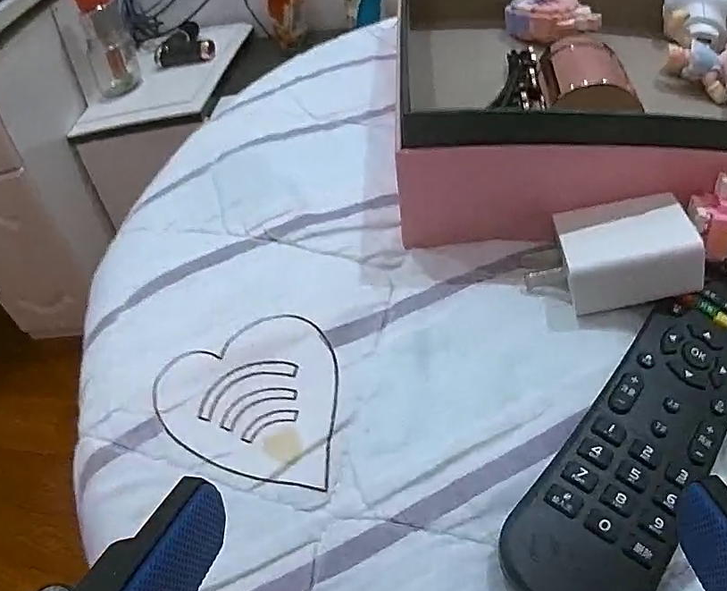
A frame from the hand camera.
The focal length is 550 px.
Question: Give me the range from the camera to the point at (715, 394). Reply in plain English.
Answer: The camera is separated from the point at (715, 394) by 5.8 inches.

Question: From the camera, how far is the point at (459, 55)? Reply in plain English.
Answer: From the lens, the point at (459, 55) is about 12.6 inches away.

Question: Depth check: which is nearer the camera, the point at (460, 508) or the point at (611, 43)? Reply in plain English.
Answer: Between the point at (460, 508) and the point at (611, 43), the lens is nearest to the point at (460, 508).

